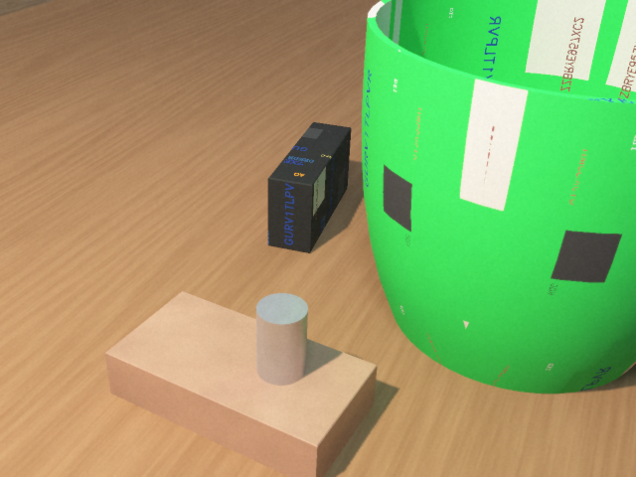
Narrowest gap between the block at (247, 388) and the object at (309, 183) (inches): 4 inches
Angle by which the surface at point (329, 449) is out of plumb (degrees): 0°
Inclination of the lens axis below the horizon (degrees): 31°
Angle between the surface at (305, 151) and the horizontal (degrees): 0°
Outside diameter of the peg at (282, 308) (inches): 1 inch
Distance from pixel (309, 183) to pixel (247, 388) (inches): 7 inches
